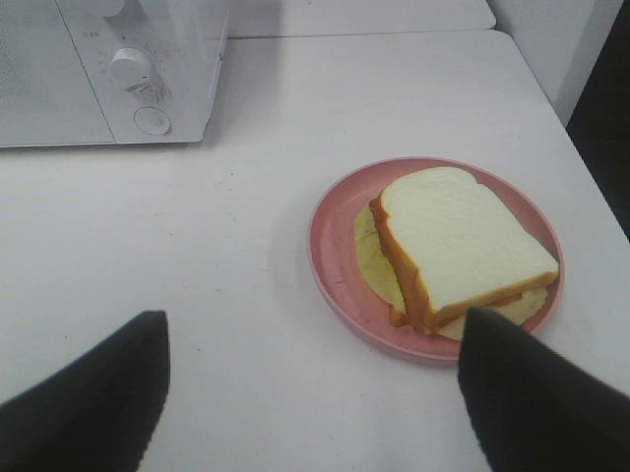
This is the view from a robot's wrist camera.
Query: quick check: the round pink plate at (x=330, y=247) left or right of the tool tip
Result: right
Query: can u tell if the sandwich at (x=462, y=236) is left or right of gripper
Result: right
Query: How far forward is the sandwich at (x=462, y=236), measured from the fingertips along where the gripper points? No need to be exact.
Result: 25 cm
